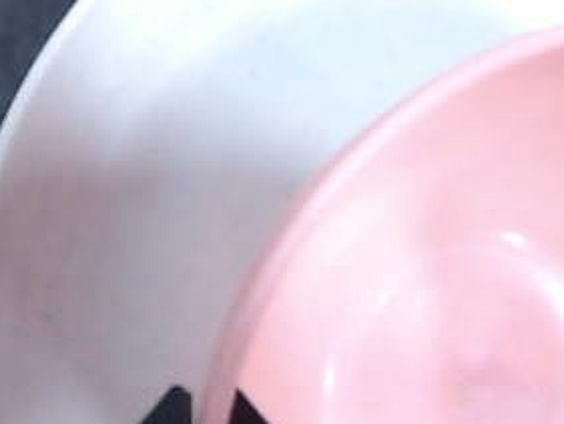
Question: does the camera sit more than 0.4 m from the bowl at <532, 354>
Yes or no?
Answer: No.

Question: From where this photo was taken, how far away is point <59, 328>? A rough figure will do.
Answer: 15 cm.

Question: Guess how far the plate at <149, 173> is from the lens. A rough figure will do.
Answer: 16 cm.

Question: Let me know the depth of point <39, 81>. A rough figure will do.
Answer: 15 cm.

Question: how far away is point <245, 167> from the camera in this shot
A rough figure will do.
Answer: 17 cm.

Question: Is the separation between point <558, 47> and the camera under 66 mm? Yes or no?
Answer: No.

